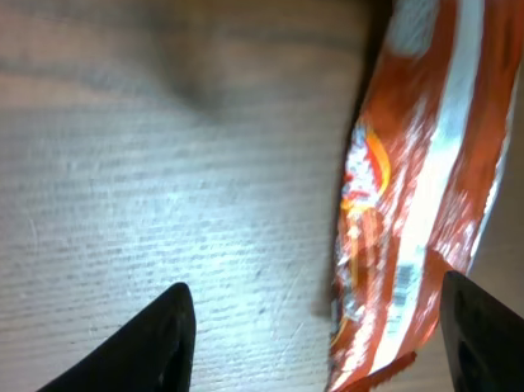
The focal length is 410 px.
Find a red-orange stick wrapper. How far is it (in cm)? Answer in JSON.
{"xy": [430, 131], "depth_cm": 12.6}
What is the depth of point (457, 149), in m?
0.129
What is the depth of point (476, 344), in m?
0.075
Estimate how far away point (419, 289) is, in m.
0.151
